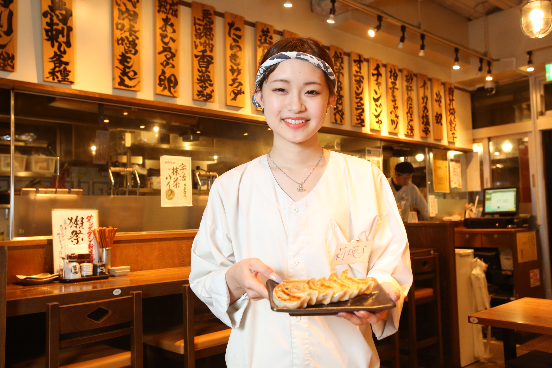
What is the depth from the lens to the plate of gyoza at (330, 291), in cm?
97.1
